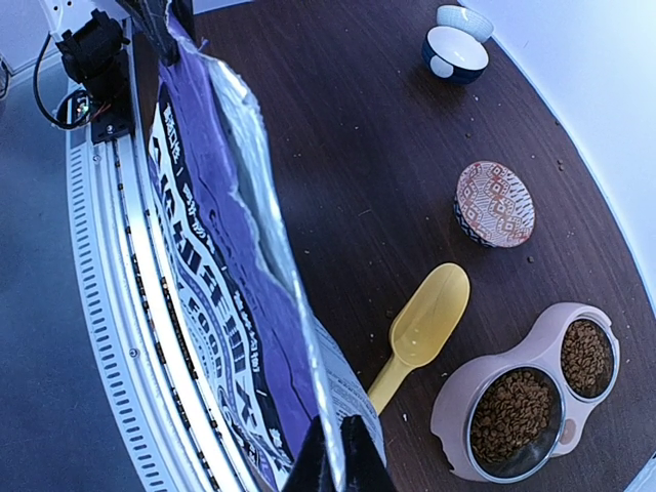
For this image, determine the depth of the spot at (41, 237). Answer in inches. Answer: 14.0
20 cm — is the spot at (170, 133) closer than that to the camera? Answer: yes
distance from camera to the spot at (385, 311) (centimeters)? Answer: 39.3
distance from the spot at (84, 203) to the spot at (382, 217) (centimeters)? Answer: 39.8
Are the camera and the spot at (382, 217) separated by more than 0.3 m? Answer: yes
